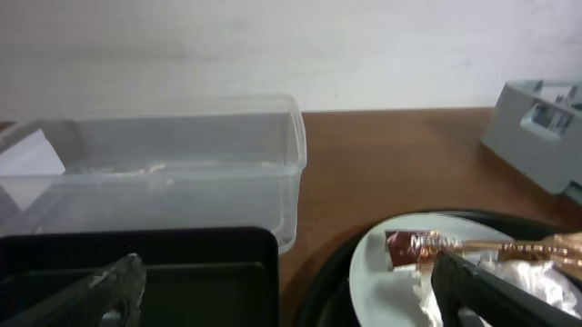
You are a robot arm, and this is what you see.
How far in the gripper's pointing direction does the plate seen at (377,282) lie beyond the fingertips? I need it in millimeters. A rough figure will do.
About 118mm.
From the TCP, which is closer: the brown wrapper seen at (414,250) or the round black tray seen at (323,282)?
The round black tray.
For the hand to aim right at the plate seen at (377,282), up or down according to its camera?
Down.
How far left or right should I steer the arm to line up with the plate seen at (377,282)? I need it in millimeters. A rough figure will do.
Right by 77mm.
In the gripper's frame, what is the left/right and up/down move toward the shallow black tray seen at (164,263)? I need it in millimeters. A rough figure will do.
Left by 124mm / down by 141mm.
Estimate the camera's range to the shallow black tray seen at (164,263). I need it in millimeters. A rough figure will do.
About 287mm.
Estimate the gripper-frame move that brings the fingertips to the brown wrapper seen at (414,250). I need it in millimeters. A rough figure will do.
Right by 109mm / down by 111mm / forward by 130mm.
